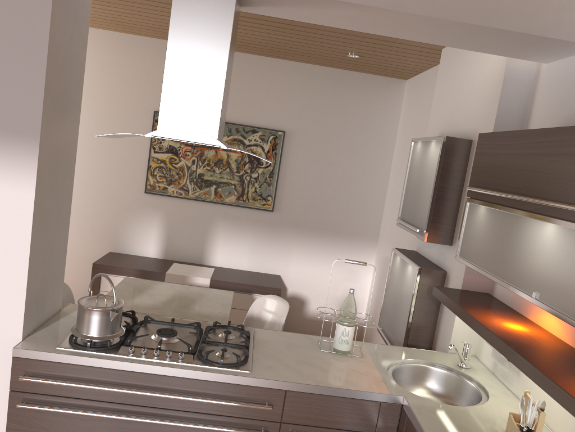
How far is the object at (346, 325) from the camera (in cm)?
242.0
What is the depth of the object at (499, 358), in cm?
233.2
